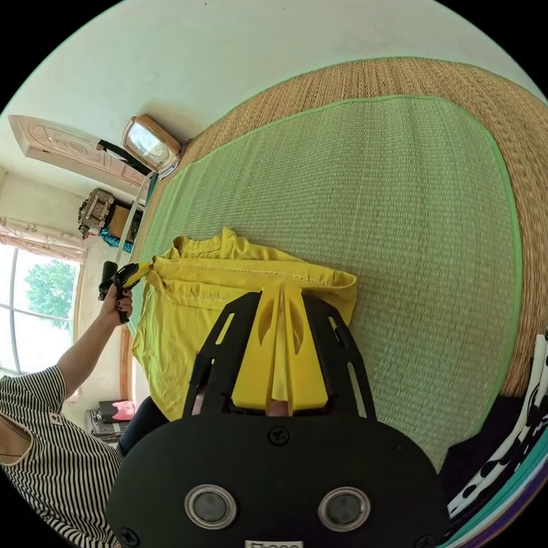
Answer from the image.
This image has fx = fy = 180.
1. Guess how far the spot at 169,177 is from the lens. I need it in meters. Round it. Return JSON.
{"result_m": 0.83}
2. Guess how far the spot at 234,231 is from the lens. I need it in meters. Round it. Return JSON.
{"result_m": 0.33}
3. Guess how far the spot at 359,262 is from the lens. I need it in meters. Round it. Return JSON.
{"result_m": 0.18}
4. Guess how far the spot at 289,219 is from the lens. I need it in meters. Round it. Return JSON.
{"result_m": 0.26}
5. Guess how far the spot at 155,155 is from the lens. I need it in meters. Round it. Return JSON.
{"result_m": 0.82}
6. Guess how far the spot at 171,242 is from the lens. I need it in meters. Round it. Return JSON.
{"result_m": 0.53}
